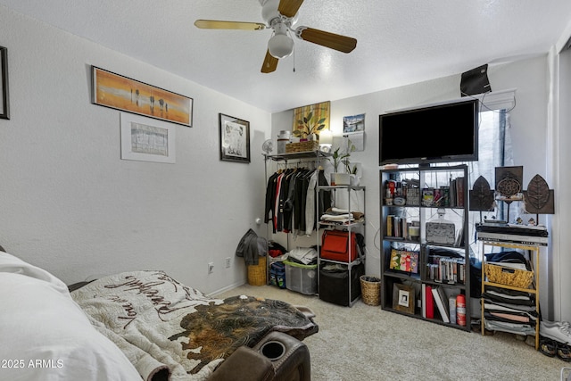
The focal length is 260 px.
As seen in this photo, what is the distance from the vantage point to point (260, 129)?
3830 mm

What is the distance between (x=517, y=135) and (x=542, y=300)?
1.49 m

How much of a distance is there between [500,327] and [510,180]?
1.25 meters

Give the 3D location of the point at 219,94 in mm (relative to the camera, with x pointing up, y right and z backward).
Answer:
(1192, -822, -3186)

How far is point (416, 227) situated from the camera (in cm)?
264

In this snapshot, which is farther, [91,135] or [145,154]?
[145,154]

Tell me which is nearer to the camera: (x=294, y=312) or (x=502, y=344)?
(x=294, y=312)

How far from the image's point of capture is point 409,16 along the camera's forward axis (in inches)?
70.5

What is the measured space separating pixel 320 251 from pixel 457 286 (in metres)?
1.38

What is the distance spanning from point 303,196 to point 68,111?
7.76ft

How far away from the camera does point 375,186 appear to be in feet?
10.3

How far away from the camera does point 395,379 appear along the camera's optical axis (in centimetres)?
174

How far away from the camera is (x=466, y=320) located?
2332 millimetres

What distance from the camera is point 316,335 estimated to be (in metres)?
2.27

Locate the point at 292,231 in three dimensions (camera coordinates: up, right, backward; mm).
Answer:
(-529, 86, -3318)

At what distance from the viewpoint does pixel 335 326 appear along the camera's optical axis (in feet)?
7.95

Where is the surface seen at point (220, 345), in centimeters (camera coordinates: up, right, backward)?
(-68, -28, -113)

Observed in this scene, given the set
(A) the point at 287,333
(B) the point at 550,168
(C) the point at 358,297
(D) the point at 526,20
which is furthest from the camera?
(C) the point at 358,297

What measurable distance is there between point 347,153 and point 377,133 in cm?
43

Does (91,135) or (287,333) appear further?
(91,135)

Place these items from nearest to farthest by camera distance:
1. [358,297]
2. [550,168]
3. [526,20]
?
[526,20] → [550,168] → [358,297]

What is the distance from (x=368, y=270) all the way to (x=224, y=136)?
8.08ft

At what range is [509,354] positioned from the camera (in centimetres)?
198
